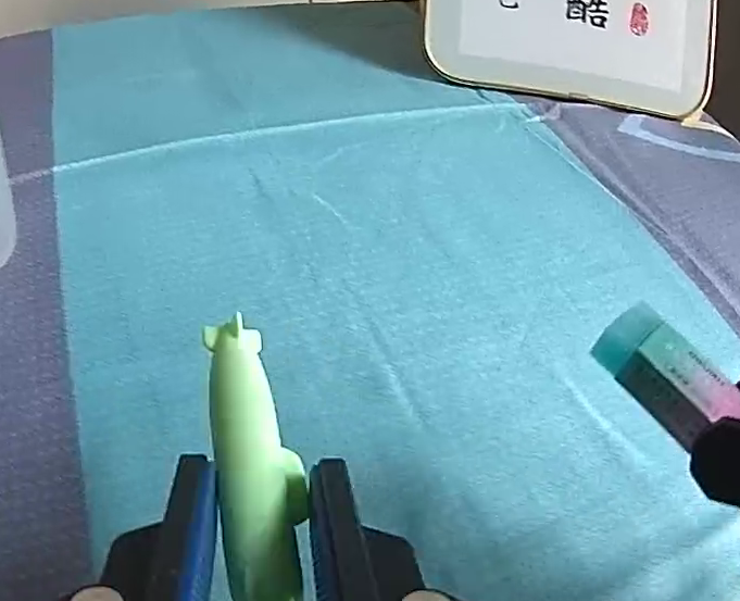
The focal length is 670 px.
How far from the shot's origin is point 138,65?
0.351m

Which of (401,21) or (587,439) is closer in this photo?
(587,439)

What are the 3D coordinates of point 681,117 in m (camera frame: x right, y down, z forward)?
(0.204, -0.116, 0.386)

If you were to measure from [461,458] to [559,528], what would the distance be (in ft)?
0.120

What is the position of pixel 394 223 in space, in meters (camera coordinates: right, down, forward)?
(0.010, -0.031, 0.272)

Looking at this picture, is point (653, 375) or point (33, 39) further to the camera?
point (33, 39)

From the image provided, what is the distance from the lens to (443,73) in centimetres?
36.6

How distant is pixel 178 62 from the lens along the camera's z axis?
358 mm

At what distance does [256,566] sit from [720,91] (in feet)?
3.216

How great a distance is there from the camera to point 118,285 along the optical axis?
0.227 m

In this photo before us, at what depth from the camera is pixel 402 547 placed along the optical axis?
0.096 metres

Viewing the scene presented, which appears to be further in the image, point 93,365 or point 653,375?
point 93,365

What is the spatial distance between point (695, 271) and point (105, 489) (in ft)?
0.831

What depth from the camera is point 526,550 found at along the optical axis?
174mm

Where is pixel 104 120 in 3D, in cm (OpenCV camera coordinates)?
(-13.0, -9.1, 30.6)

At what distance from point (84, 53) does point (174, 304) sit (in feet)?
0.760

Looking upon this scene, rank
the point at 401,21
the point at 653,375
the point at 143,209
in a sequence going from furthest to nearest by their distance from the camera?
the point at 401,21, the point at 143,209, the point at 653,375

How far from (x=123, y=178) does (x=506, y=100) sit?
0.216m

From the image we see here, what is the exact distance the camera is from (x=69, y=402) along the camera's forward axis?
0.618ft

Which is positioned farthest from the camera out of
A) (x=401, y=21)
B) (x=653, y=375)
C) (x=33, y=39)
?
(x=401, y=21)

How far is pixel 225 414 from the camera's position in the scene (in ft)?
0.419

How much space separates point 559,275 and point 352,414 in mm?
111

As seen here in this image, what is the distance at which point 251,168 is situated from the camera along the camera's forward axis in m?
0.286
